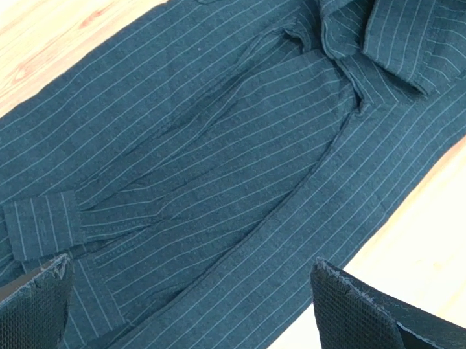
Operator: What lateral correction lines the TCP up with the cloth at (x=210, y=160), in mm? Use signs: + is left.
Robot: -14
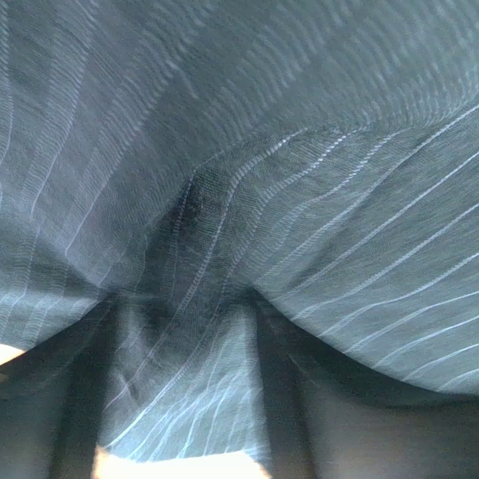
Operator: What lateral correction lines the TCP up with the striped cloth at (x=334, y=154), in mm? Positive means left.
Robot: -39
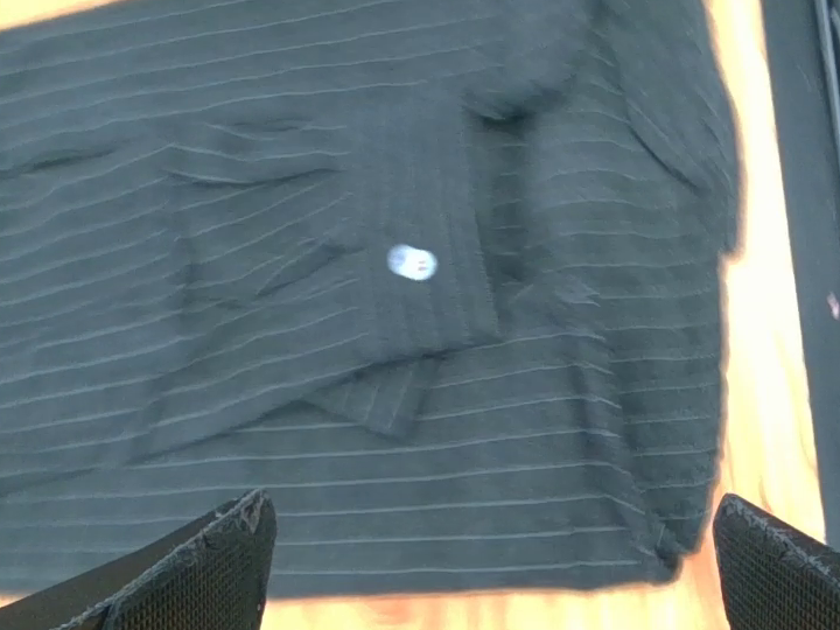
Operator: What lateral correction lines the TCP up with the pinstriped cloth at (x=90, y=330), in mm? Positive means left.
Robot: 185
